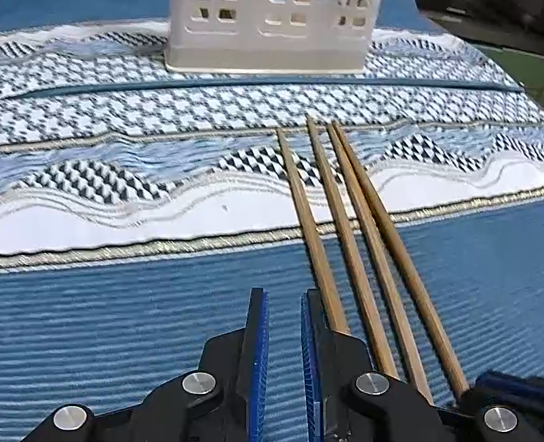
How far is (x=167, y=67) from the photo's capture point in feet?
1.104

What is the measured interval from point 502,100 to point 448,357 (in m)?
0.370

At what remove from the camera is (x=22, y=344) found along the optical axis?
0.161 meters

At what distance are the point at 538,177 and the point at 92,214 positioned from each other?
1.186ft

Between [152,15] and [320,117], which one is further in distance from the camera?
[152,15]

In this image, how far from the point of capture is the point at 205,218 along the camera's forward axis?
233 millimetres

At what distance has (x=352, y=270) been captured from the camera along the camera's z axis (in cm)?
21.9

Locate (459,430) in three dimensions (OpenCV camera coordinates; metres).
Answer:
(0.037, 0.043, 0.070)

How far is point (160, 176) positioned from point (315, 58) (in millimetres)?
196

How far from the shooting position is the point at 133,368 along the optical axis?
0.547 feet

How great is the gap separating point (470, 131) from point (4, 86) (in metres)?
0.421

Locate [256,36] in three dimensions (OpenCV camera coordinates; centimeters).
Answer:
(-1.4, -15.4, 32.8)

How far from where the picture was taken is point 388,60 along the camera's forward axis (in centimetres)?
43.2

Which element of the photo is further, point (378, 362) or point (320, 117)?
point (320, 117)

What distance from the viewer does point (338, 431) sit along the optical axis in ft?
0.234

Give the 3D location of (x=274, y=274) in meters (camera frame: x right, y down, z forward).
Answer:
(0.001, 0.027, 0.214)

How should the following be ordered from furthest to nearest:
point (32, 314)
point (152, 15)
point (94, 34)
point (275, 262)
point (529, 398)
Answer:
point (152, 15)
point (94, 34)
point (275, 262)
point (32, 314)
point (529, 398)

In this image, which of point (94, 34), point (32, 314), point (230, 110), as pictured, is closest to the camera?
point (32, 314)

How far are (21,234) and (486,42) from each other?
0.992m

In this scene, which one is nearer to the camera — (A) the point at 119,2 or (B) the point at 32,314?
(B) the point at 32,314

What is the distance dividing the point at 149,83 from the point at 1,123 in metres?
0.126

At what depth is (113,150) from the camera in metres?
0.259

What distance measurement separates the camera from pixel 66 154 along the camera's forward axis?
0.821 feet
